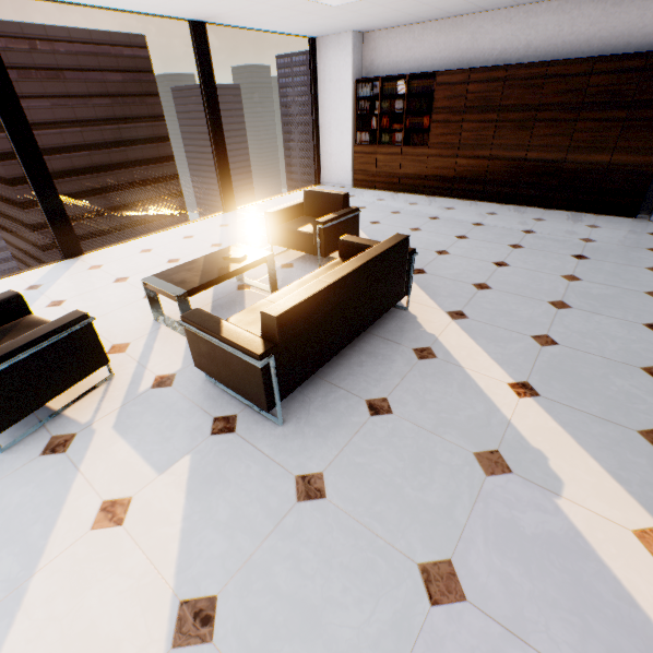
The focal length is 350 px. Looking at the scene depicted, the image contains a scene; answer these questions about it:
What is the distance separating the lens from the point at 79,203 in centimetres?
5170

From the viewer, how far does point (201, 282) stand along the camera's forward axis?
3.20 metres

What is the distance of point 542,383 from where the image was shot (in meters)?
2.59

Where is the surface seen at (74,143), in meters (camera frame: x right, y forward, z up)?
(-36.14, 49.06, 26.25)

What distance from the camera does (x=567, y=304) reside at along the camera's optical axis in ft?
11.6

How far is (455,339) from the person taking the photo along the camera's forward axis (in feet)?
10.2

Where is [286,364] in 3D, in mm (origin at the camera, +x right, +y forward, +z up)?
(-252, 2187, -235)

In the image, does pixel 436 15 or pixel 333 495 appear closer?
pixel 333 495

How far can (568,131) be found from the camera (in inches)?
226

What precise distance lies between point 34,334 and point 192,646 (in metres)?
2.00

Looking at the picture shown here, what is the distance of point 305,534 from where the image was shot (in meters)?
1.74

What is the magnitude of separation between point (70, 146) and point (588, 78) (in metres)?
63.3

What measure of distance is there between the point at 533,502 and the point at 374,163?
7.69 m

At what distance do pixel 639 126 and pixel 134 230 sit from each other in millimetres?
67361

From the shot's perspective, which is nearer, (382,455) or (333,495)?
(333,495)

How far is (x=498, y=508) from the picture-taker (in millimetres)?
1829

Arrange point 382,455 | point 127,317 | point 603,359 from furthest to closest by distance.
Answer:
point 127,317
point 603,359
point 382,455

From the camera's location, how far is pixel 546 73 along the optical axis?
5585mm

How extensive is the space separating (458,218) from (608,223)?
2248 millimetres

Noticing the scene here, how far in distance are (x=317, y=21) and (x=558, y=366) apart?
675cm

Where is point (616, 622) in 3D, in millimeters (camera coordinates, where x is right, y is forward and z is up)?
(1154, 1431, -1181)

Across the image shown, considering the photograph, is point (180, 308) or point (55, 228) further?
point (55, 228)

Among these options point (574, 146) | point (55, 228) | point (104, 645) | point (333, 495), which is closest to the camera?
point (104, 645)
